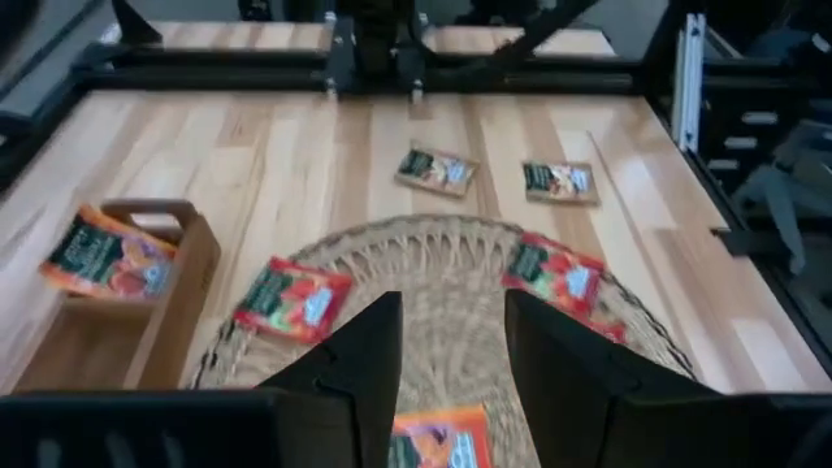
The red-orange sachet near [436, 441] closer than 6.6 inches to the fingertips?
No.
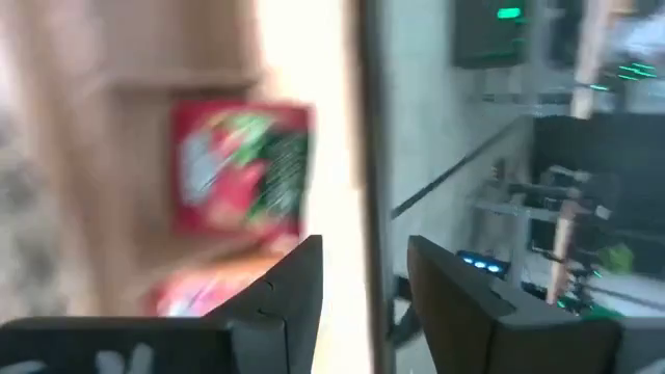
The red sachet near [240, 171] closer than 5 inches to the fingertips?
Yes.
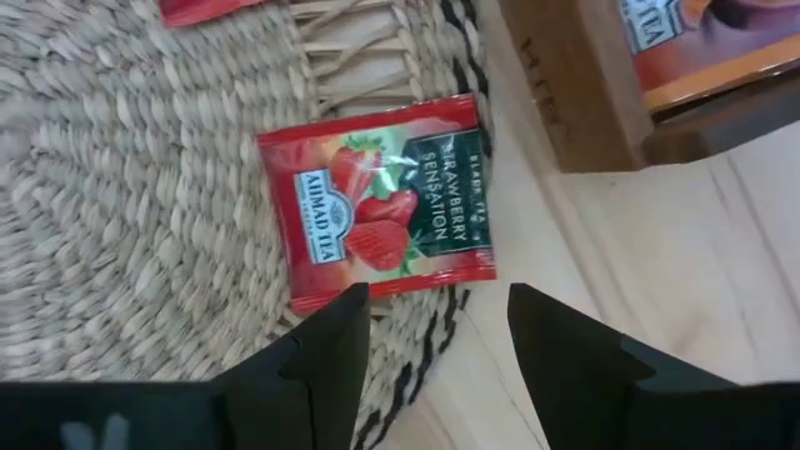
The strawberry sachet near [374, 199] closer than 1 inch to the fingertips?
No.
